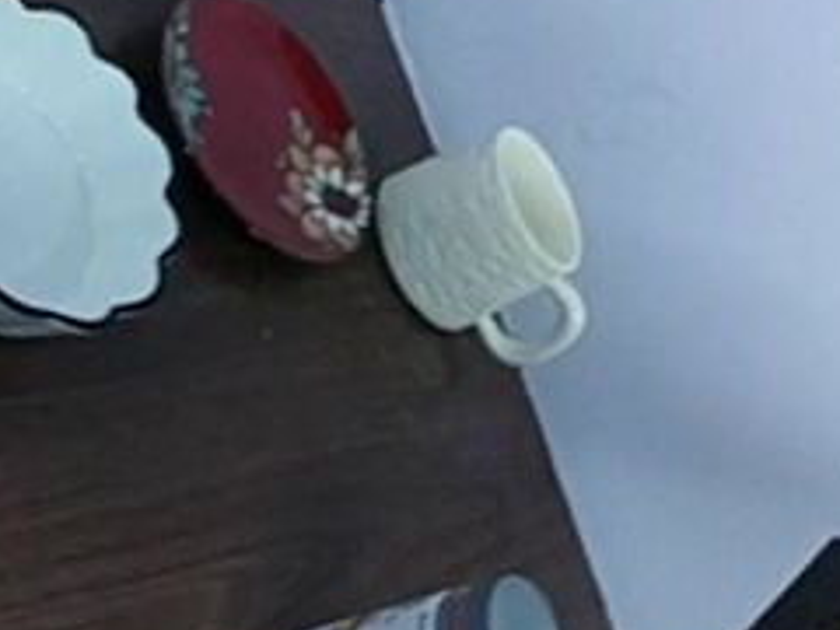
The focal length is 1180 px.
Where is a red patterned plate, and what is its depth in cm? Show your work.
Pixel: (264, 117)
Edges: (183, 1), (348, 249)
Apparent span = √((348 - 183)² + (249 - 1)²) = 298 px
Actual span ≈ 15.4 cm
Depth = focal length · actual span / apparent span = 1180 · 15.4 / 298 = 61.0 cm
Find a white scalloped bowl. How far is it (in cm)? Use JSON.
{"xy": [5, 169], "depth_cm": 44.4}
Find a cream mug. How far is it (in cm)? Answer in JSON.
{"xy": [481, 229], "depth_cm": 64.2}
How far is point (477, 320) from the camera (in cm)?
70.1
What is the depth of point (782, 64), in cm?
72.0
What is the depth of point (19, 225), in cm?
43.9
